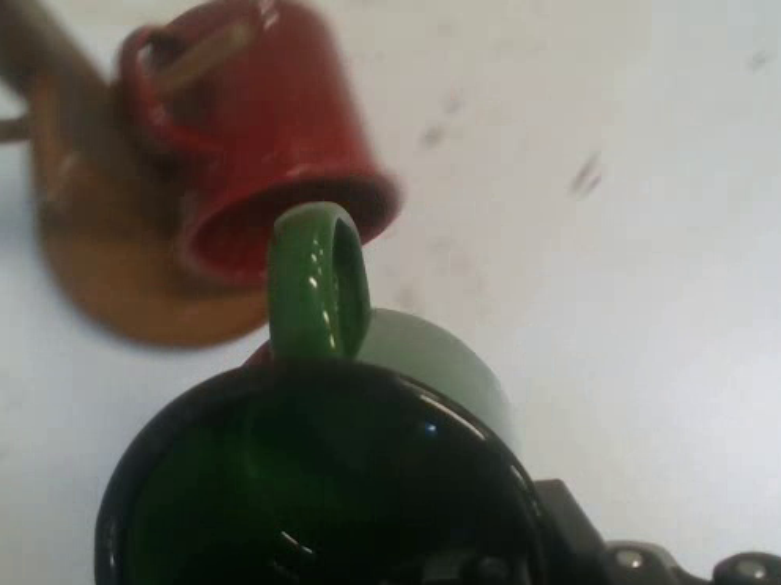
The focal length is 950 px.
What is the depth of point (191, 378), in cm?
48.0
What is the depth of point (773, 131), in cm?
46.2
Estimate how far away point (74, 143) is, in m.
0.346
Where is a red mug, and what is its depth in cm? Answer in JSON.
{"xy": [266, 137], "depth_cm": 36.1}
